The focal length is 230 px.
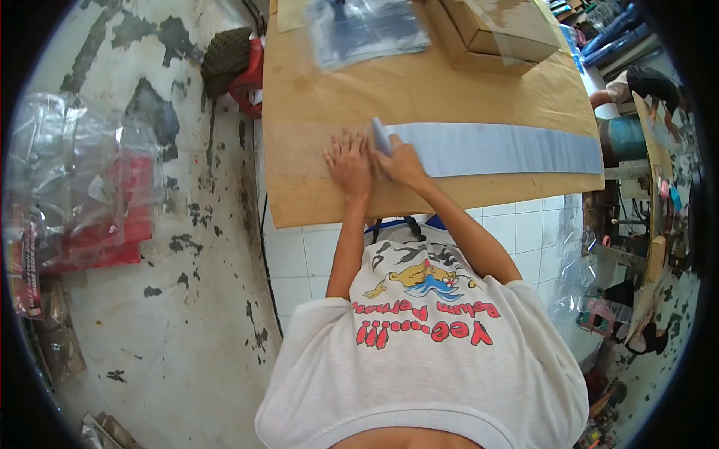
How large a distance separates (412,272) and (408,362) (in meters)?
0.158

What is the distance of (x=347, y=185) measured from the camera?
1.574 ft

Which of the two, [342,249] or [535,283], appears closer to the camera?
[342,249]

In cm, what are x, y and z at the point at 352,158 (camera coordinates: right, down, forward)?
(-0.5, -12.6, 45.6)

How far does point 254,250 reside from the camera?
1322 millimetres

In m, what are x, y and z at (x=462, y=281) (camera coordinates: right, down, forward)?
(0.145, 0.081, 0.277)

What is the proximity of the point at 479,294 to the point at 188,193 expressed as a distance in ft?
3.313

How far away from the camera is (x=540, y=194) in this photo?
492mm

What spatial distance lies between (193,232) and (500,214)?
1.728m

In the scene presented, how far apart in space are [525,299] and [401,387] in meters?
0.221

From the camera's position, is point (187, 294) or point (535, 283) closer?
point (187, 294)

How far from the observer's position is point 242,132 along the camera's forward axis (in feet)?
3.966

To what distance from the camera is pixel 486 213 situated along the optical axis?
1.352m

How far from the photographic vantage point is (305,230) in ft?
4.649

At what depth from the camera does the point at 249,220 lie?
1.284 metres

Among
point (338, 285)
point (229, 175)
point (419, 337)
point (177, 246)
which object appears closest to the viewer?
point (419, 337)

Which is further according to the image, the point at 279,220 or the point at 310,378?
the point at 279,220

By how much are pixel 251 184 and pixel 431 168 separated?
3.793 feet

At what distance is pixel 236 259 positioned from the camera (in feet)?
3.609

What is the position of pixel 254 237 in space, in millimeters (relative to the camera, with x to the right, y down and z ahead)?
(-625, 102, 1334)

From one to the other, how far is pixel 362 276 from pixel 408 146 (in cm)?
25.3

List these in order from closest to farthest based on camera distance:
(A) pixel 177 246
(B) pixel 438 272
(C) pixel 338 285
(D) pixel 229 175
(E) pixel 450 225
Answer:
(B) pixel 438 272 < (E) pixel 450 225 < (C) pixel 338 285 < (A) pixel 177 246 < (D) pixel 229 175

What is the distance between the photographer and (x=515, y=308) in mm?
227
